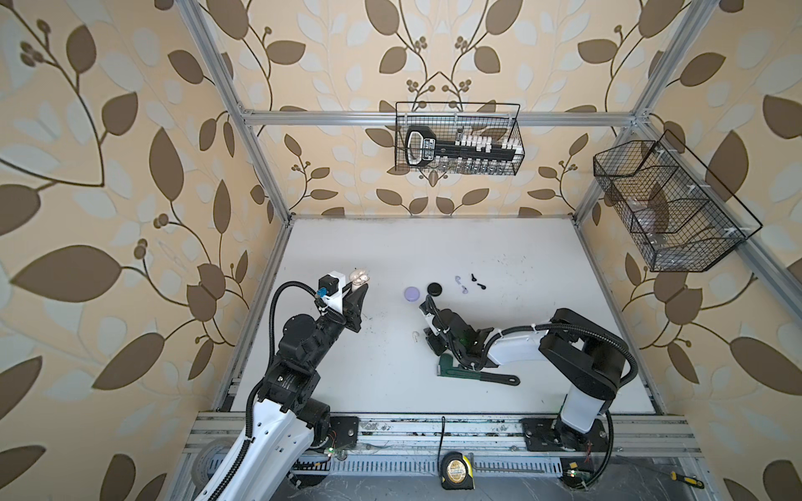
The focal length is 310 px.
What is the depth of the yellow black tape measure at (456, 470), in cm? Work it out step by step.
Edges: (440, 470), (473, 470)
Real size ≈ 7.3 cm
Size in pixels = 473 − 440 = 33 px
Distance from the camera = focal length × real size ÷ size in pixels = 310 × 7.3 ÷ 33 = 68.6 cm
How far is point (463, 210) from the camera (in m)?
1.23
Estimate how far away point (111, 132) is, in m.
0.56
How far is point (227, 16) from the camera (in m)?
0.76
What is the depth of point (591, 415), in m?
0.57
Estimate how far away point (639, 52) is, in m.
0.81
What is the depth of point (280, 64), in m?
0.84
